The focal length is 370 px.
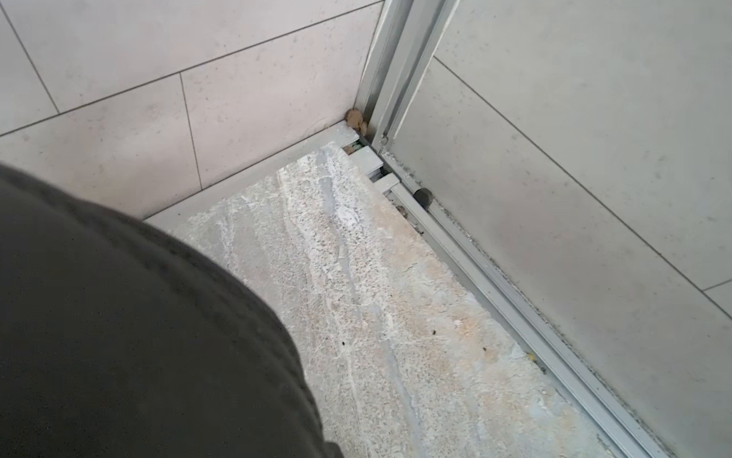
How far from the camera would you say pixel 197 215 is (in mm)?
223

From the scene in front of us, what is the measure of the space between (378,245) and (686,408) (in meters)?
0.206

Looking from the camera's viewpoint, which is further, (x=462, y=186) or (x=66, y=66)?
(x=462, y=186)

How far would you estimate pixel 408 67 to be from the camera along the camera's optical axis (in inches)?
11.01

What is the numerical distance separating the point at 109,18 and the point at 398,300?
0.660 ft

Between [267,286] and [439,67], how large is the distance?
184 mm

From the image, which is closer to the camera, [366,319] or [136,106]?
[136,106]

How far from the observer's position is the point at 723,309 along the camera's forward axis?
0.227 meters

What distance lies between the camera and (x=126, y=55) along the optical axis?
6.04 inches

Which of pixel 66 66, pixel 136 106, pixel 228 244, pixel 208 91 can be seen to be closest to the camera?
pixel 66 66

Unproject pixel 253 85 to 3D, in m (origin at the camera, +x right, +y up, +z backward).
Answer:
(-0.070, 0.082, -0.220)

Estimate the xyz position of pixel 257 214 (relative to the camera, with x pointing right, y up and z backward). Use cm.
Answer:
(-7.5, 0.8, -23.9)

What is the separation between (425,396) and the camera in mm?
211

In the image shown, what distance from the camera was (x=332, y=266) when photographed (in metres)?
0.235

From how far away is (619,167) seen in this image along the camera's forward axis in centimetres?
23.1

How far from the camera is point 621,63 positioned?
209mm

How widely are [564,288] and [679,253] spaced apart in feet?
0.220

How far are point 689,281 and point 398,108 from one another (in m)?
0.198

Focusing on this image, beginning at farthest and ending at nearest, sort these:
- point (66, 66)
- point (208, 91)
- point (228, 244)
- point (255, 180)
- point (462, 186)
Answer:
point (462, 186), point (255, 180), point (228, 244), point (208, 91), point (66, 66)

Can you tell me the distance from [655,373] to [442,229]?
0.497 ft

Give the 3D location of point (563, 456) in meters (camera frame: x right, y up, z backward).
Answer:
(0.103, -0.114, -0.217)

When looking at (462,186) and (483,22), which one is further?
(462,186)

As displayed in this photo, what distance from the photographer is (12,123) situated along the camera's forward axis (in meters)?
0.136
